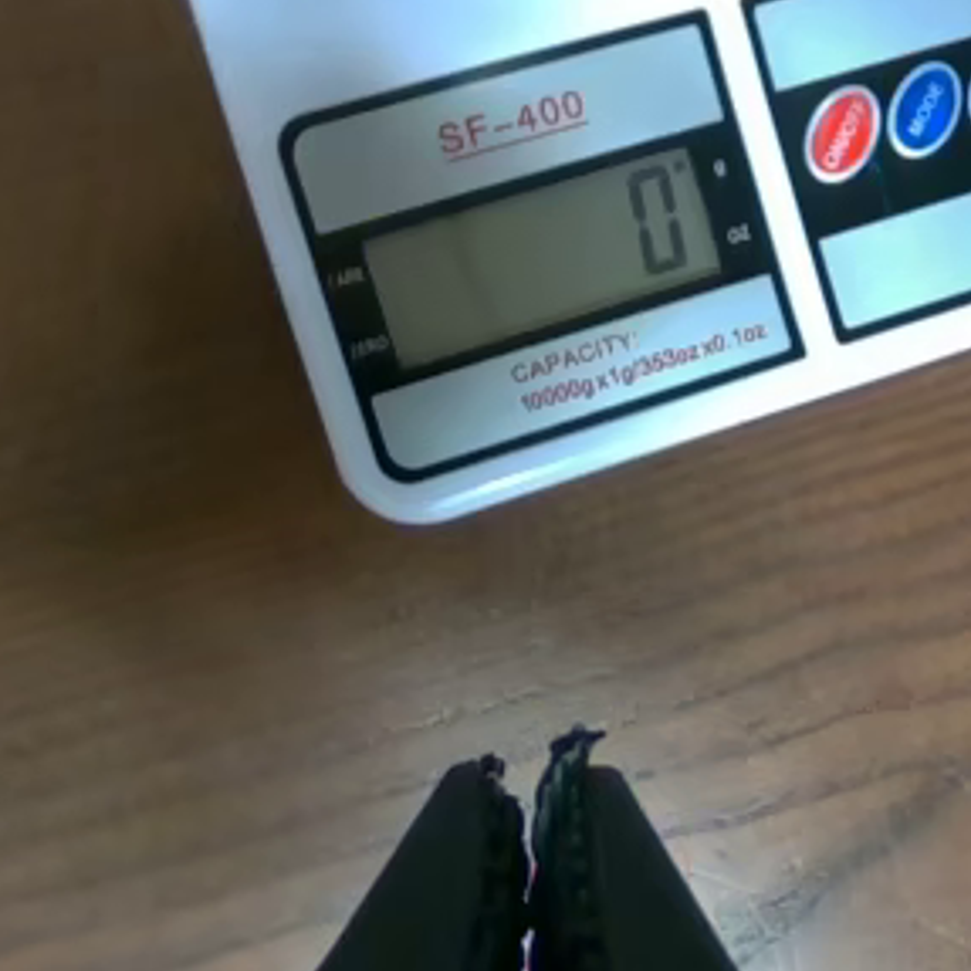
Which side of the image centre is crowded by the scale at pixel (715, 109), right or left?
Right.
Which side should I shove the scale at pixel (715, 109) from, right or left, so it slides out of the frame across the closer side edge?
Left.
